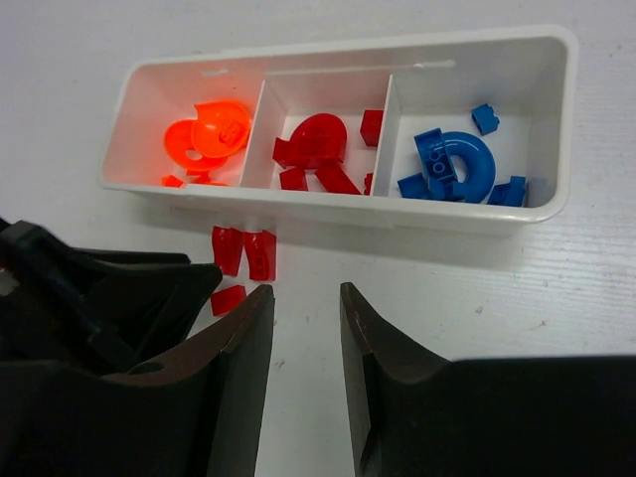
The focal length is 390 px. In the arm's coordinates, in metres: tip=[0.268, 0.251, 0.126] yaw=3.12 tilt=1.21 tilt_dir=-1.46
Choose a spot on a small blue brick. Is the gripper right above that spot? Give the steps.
Small blue brick: at (484, 118)
Going straight down, the gripper lands at: (371, 320)
Error right in the image ≈ 0.080 m
Error up in the image ≈ 0.114 m
Image right, in the arm's axes = (cos(yaw), sin(yaw)) = (cos(3.12), sin(3.12)) = (-1.000, 0.022)
Image up, in the arm's axes = (-sin(yaw), cos(yaw)) = (-0.022, -1.000)
Move = error right × image right + error up × image up = 0.080 × (-1.000, 0.022) + 0.114 × (-0.022, -1.000) = (-0.083, -0.112) m
Goal = tip + move = (0.268, 0.251) + (-0.083, -0.112) = (0.185, 0.139) m
Distance to move = √((-0.083)² + (-0.112)²) = 0.139 m
Lined up (within 0.02 m)? 0.139 ≥ 0.02, so no
